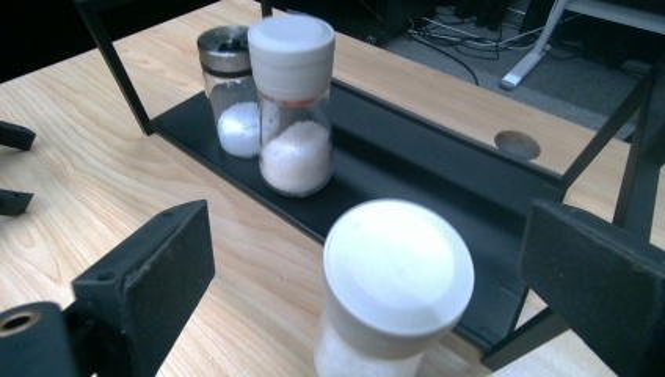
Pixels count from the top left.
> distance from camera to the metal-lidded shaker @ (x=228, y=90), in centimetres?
27cm
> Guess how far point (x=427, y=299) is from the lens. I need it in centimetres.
11cm
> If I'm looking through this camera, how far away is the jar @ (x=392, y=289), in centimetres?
11cm
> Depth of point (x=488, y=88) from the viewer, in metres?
1.67m
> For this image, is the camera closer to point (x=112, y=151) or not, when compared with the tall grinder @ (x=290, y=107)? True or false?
false
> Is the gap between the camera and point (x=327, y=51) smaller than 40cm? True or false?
true
